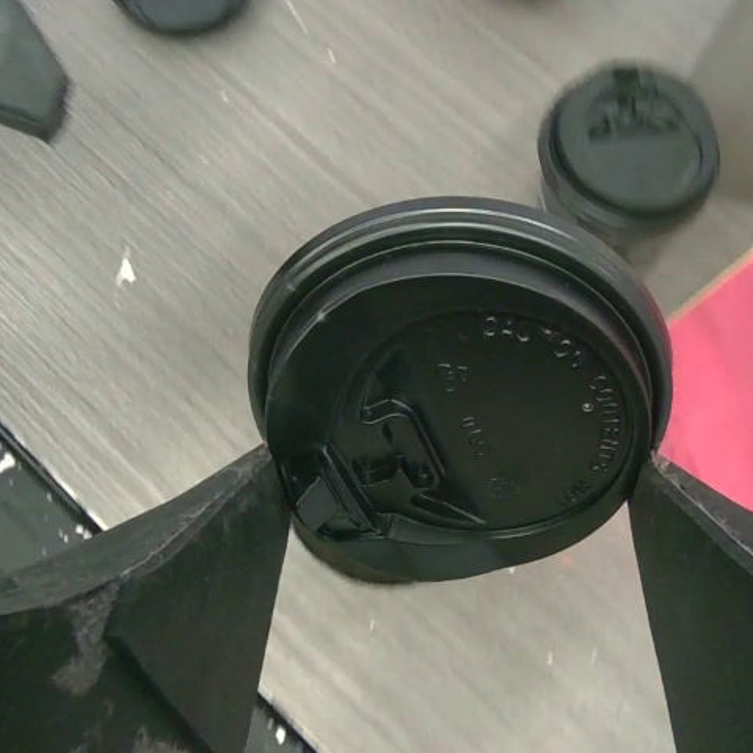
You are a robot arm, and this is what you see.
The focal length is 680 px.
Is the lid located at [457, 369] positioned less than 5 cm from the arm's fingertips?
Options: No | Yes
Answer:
Yes
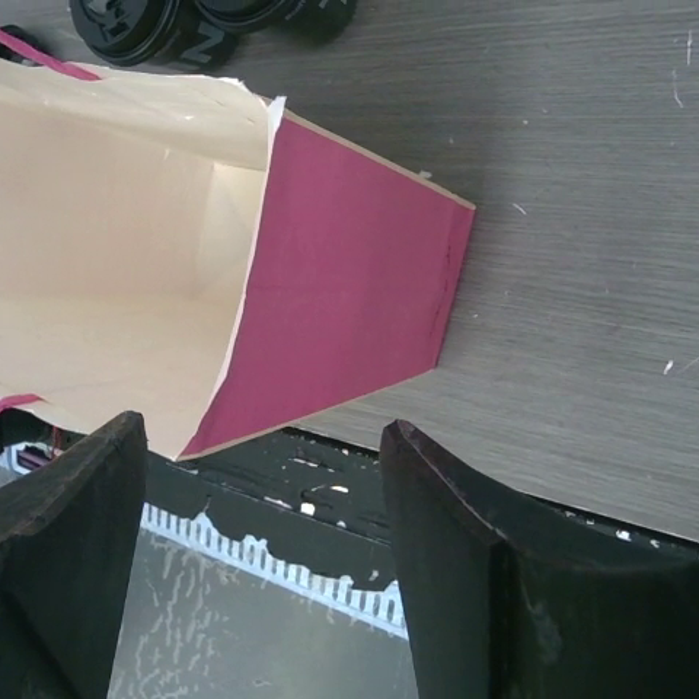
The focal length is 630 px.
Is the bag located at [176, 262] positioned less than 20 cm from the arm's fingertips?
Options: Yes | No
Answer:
No
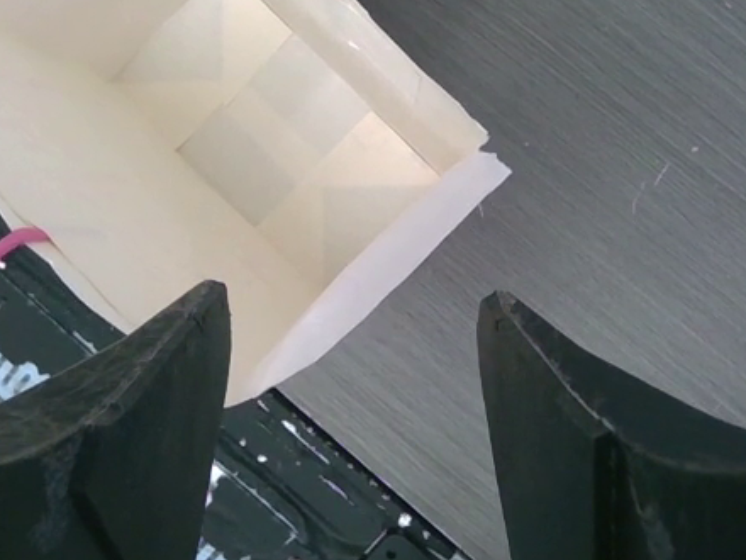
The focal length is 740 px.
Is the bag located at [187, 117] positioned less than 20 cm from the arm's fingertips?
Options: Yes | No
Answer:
No
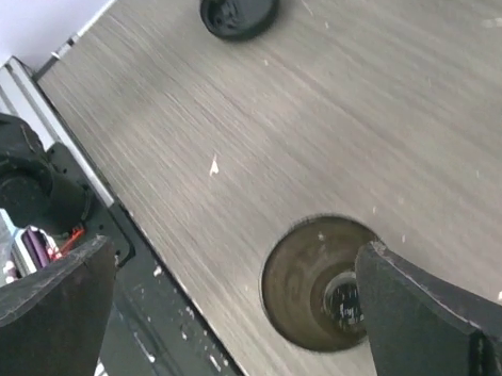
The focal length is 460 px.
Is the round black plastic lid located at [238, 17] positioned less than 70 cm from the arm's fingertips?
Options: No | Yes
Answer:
Yes
